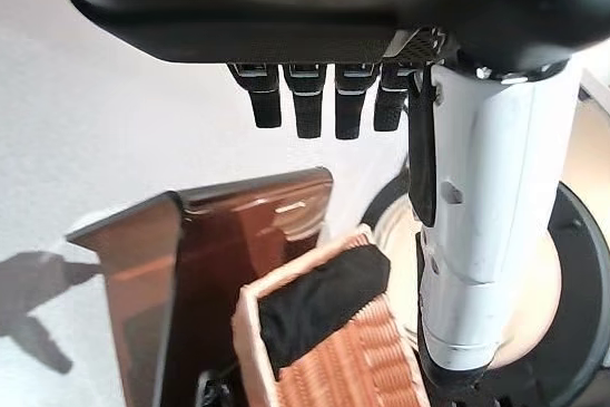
- The dark cloth seen at (314, 304) less wide than 5.1 inches? Reply YES or NO.
- YES
